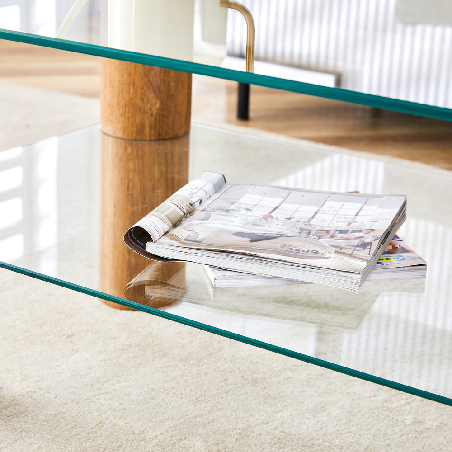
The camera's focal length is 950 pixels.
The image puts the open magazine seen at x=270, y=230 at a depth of 35.6 inches.
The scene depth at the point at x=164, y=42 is 33.5 inches.
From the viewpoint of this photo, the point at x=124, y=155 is 44.4 inches away.
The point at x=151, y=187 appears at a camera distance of 41.7 inches.
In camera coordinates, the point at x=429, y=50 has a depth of 36.2 inches.
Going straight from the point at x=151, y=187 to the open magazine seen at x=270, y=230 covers 8.0 inches.
